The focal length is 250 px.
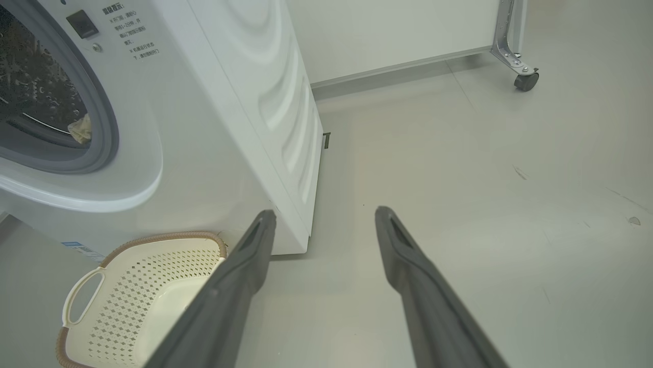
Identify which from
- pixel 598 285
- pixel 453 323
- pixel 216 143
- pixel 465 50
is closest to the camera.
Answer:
pixel 453 323

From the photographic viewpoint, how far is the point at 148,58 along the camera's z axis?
22.1 centimetres

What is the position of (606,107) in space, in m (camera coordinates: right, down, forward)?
(0.674, -0.186, 0.570)

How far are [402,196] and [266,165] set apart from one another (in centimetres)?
32.4

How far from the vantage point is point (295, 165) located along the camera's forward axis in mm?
471

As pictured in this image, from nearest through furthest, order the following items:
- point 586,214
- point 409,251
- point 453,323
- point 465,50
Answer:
point 453,323
point 409,251
point 586,214
point 465,50

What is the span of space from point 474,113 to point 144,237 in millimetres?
834

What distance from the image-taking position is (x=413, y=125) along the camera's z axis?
0.700m

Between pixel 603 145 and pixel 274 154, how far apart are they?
0.679m

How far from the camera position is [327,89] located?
0.899m

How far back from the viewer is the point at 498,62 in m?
0.800

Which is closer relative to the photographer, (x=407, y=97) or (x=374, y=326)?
(x=374, y=326)

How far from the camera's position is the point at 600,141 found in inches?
20.26

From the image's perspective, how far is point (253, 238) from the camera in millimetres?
88

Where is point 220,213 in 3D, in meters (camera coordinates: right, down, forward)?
(-0.168, 0.046, 0.399)

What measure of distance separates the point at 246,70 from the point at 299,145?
0.201 metres

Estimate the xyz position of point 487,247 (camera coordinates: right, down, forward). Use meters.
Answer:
(0.281, 0.109, 0.434)

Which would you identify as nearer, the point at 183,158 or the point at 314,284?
the point at 183,158

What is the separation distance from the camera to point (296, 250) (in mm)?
481

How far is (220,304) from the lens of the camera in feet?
0.212

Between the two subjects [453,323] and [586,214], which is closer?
[453,323]

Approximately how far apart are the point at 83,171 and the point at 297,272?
389 mm

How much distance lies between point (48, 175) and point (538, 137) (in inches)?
37.64
